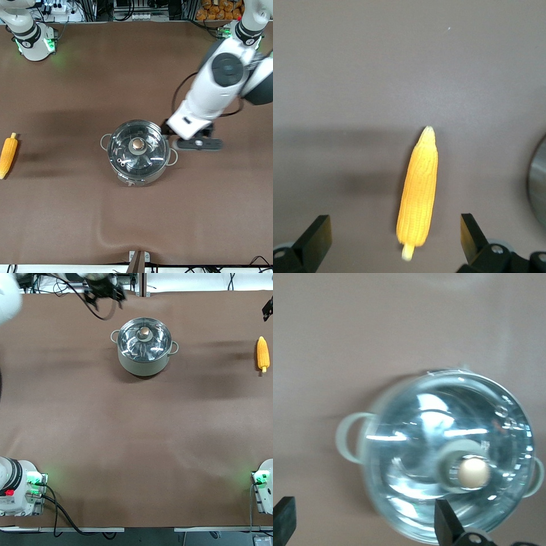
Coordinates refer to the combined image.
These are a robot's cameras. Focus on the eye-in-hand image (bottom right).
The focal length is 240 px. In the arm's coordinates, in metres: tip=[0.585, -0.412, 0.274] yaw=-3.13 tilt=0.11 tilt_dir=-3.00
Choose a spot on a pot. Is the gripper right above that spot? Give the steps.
Pot: at (451, 468)
Going straight down, the gripper lands at: (360, 461)
Error right in the image ≈ 0.101 m
Error up in the image ≈ 0.001 m
Image right, in the arm's axes = (cos(yaw), sin(yaw)) = (cos(-3.13), sin(-3.13)) = (-1.000, -0.012)
Image up, in the arm's axes = (-sin(yaw), cos(yaw)) = (0.012, -1.000)
Move = error right × image right + error up × image up = 0.101 × (-1.000, -0.012) + 0.001 × (0.012, -1.000) = (-0.101, -0.002) m
Goal = tip + move = (0.585, -0.412) + (-0.101, -0.002) = (0.484, -0.414) m
Length of the move = √((-0.101)² + (-0.002)²) = 0.101 m
Lined up (within 0.02 m)? 0.101 ≥ 0.02, so no
